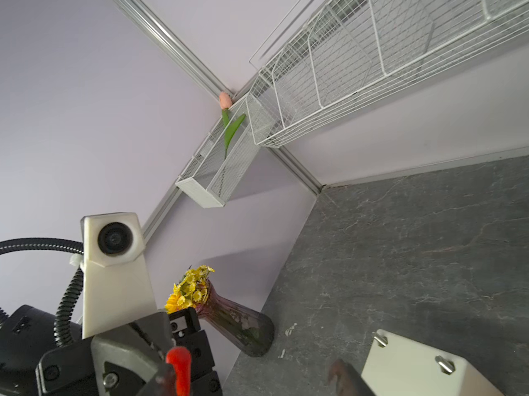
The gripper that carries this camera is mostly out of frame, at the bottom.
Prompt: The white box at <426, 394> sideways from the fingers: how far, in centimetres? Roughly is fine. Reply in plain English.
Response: Laterally, the white box at <426, 394> lies away from the gripper tips by 18 centimetres to the right.

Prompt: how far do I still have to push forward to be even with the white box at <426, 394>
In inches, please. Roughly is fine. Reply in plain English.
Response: The remaining forward travel before the fingers are even with the white box at <426, 394> is 5 inches.

